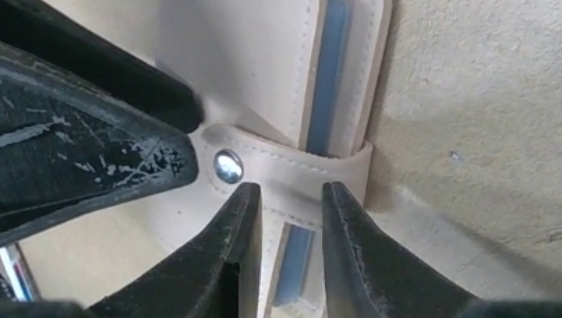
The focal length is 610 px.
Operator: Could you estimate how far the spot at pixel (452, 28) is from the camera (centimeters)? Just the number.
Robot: 13.5
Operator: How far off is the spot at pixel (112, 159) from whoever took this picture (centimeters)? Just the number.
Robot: 14.6
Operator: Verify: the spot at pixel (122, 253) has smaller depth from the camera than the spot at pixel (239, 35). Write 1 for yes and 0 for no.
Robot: 0
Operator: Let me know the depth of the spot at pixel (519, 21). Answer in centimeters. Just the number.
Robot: 12.4
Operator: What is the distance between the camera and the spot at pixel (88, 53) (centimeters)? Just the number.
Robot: 16.7
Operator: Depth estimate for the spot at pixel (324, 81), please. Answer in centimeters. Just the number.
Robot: 14.9
